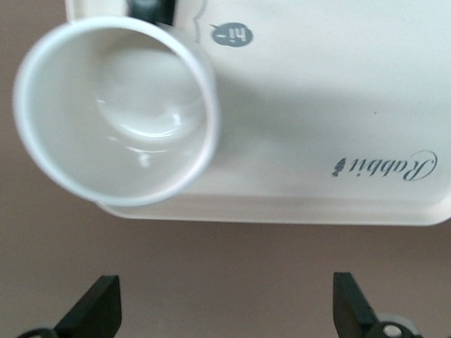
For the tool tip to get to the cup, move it 9 cm left, 8 cm up and 10 cm forward.
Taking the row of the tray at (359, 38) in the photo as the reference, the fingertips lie below it.
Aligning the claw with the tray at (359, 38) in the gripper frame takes 9 cm right and 13 cm up.
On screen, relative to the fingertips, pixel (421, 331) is lower.
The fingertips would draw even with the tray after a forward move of 10 cm.
